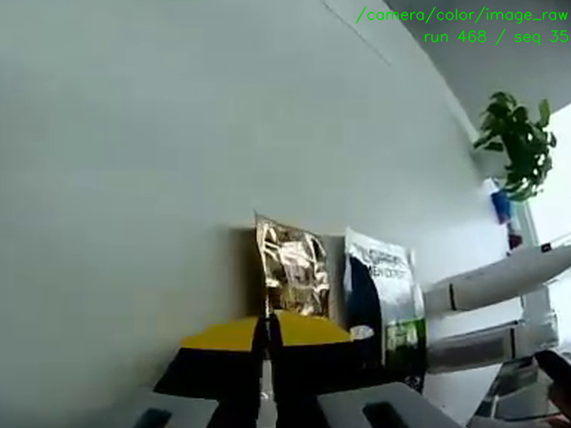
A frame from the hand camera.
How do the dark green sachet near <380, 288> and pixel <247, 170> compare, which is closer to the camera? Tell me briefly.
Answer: Going with pixel <247, 170>.
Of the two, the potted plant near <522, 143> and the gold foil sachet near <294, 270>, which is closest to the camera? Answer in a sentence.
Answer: The gold foil sachet is closer to the camera.
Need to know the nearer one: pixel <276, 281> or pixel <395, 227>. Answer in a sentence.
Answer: Pixel <276, 281> is closest.
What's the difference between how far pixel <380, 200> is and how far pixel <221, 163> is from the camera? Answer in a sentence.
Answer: It's 111 millimeters farther away.
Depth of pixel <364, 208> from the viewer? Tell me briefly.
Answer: Close to 235 millimeters.
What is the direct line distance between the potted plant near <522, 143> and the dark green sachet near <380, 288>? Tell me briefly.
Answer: About 949 millimeters, straight-line.
